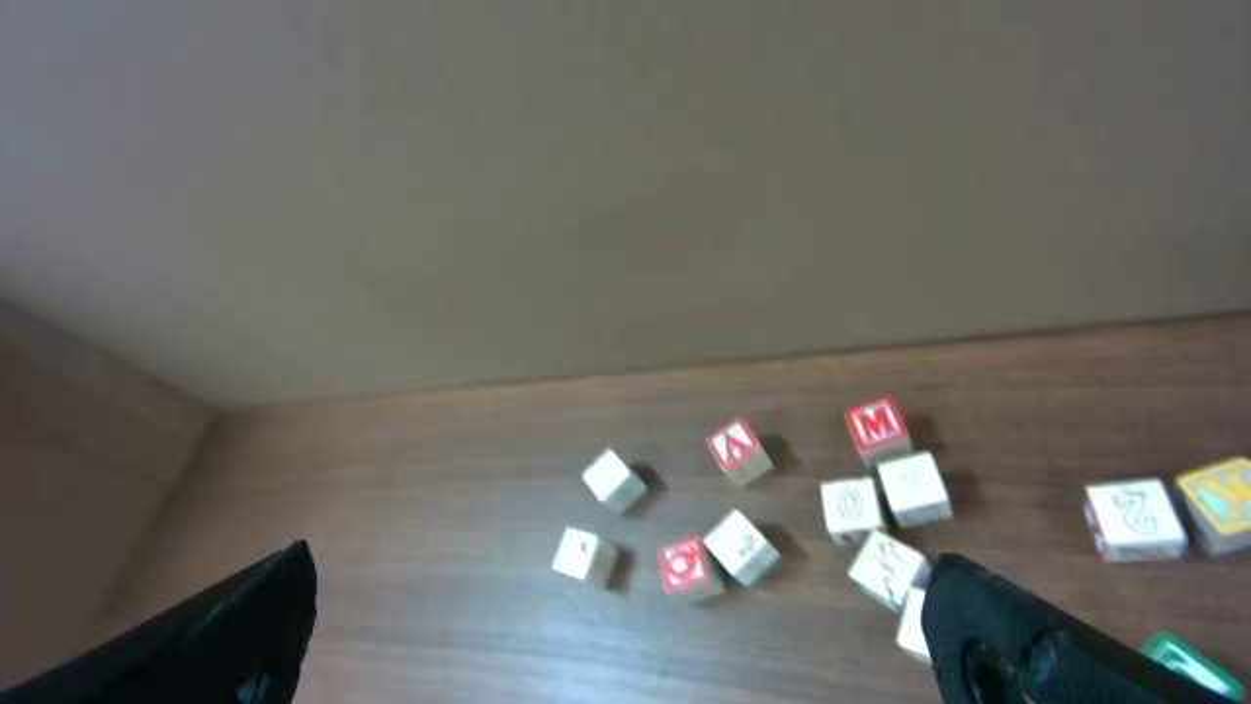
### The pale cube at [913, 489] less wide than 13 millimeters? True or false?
false

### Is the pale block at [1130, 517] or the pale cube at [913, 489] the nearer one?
the pale block

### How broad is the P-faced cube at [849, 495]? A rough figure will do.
31 millimeters

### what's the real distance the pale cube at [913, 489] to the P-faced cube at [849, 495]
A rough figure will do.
36 millimeters

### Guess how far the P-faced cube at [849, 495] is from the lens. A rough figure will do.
376 millimeters

